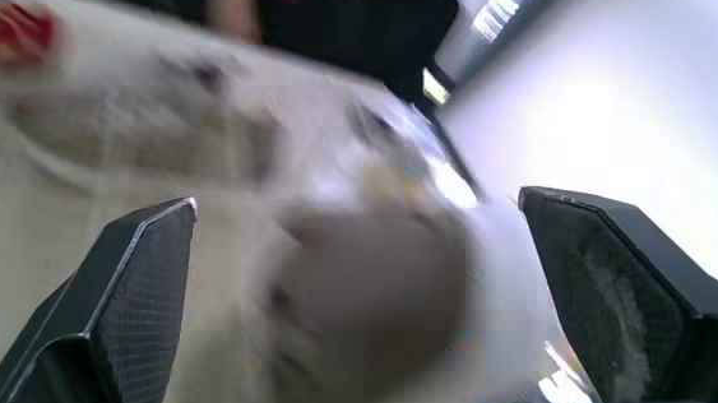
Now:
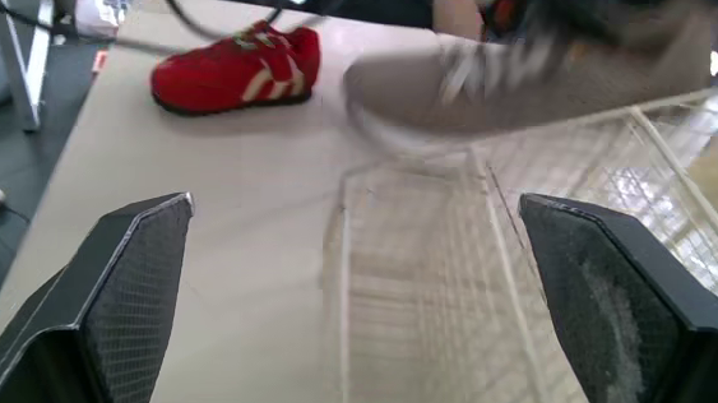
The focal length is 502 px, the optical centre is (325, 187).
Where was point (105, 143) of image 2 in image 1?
out of view
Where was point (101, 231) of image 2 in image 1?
on the gripper
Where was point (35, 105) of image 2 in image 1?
out of view
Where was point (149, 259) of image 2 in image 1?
on the gripper
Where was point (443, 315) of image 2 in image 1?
hidden
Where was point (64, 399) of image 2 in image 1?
on the gripper
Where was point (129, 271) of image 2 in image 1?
on the gripper
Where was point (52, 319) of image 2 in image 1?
on the gripper
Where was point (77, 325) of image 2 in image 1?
on the gripper
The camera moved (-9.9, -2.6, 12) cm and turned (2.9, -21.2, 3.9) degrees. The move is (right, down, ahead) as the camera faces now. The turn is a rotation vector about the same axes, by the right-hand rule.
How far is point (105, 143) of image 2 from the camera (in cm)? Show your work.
Same point in image 1: out of view, so can't triangulate
Depth by eye ≈ 41.9 cm
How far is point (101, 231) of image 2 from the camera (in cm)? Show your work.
Same point in image 1: it moves with the camera, so can't triangulate
Depth by eye ≈ 7.6 cm
